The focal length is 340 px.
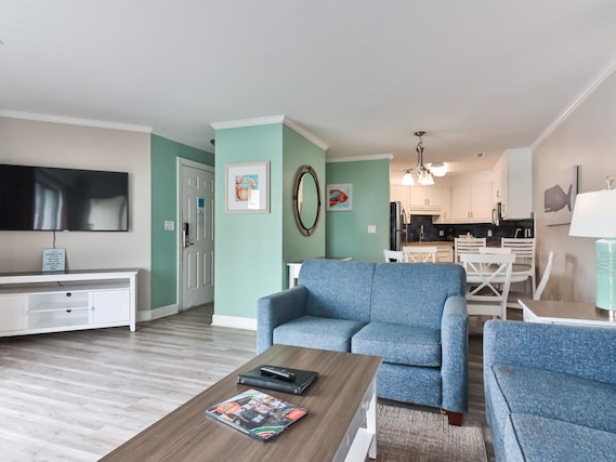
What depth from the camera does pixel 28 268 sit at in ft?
12.3

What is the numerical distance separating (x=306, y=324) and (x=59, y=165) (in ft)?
11.5

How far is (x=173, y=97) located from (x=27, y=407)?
2724 millimetres

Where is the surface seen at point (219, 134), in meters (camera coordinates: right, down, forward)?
(-1.09, -1.19, 4.16)

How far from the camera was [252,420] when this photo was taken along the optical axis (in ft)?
3.63

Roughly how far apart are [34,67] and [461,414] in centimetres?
395

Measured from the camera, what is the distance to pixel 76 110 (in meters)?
3.68

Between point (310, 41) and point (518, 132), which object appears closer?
point (310, 41)

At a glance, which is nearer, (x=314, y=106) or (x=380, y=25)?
(x=380, y=25)

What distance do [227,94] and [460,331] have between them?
9.17 ft

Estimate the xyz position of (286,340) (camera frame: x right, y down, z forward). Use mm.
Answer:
(-150, 762, 2356)

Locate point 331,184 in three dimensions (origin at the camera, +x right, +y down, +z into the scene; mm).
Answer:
(424, -826, 5999)

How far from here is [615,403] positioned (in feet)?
4.08

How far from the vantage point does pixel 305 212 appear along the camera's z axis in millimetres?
4555

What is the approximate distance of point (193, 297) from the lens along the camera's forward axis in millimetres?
5085

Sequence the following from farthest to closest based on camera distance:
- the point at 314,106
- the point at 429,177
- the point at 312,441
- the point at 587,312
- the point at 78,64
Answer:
the point at 429,177, the point at 314,106, the point at 78,64, the point at 587,312, the point at 312,441

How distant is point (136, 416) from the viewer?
6.68 feet

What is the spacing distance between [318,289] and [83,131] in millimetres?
3430

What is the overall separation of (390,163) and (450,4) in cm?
426

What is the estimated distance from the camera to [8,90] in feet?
10.4

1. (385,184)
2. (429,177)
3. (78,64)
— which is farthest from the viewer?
(385,184)

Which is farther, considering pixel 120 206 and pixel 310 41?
pixel 120 206

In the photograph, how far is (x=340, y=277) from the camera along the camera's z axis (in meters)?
2.81
